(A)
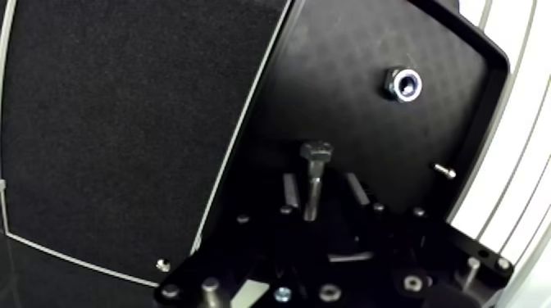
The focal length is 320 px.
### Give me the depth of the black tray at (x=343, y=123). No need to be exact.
18 centimeters.

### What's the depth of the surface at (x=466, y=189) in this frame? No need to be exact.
21 centimeters.

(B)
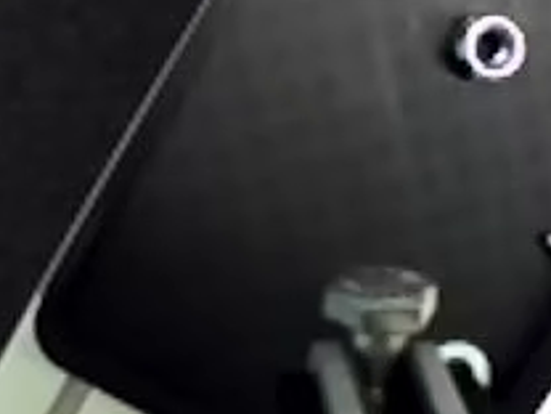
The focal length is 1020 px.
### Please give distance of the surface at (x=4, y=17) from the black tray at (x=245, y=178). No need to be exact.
100 centimeters.

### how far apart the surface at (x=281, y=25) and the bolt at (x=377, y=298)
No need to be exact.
14 centimeters.

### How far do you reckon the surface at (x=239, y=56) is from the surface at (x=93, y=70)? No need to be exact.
99 centimeters.

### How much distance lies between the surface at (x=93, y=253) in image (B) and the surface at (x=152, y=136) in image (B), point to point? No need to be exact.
4 centimeters.

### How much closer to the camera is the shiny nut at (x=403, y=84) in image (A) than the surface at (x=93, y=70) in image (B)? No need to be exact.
109 centimeters.

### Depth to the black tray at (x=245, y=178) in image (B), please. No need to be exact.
30 centimeters.

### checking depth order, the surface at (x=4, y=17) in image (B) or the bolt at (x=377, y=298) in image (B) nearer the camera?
The bolt at (x=377, y=298) in image (B).

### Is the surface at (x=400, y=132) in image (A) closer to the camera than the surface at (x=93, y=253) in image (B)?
Yes.

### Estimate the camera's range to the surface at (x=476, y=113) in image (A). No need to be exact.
18 centimeters.

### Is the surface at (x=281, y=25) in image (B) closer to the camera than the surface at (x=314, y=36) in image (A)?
No.

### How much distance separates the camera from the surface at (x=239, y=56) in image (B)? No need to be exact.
29 centimeters.

